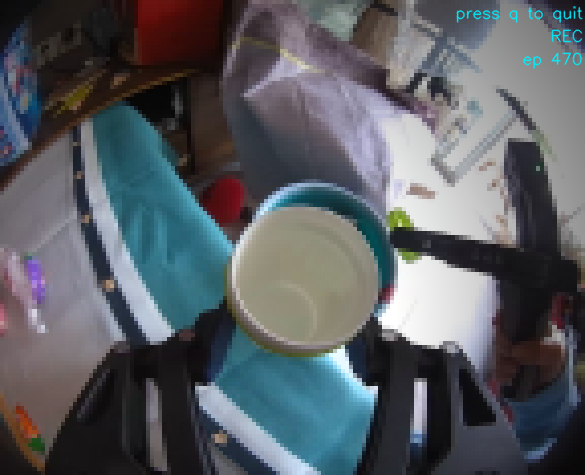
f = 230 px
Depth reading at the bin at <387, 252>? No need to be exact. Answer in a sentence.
The bin at <387, 252> sits 34 cm from the camera.

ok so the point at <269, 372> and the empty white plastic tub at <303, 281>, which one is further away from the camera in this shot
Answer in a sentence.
Seen from the camera, of the point at <269, 372> and the empty white plastic tub at <303, 281> the further one is the point at <269, 372>.

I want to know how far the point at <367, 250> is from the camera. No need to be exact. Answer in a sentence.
The distance between the camera and the point at <367, 250> comes out to 9 cm.

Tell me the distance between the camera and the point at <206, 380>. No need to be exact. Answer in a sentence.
The estimated depth of the point at <206, 380> from the camera is 6 cm.

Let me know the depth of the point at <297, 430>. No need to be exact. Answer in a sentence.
Measured from the camera, the point at <297, 430> is 15 cm away.

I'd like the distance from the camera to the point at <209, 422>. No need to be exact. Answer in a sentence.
The point at <209, 422> has a depth from the camera of 14 cm.

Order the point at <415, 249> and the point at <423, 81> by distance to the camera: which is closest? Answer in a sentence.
Between the point at <415, 249> and the point at <423, 81>, the one closer to the camera is the point at <415, 249>.

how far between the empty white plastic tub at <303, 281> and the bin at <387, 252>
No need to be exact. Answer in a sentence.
The real-world distance between the empty white plastic tub at <303, 281> and the bin at <387, 252> is approximately 29 cm.

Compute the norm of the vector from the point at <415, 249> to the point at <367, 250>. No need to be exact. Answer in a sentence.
Going straight from the point at <415, 249> to the point at <367, 250> covers 10 cm.

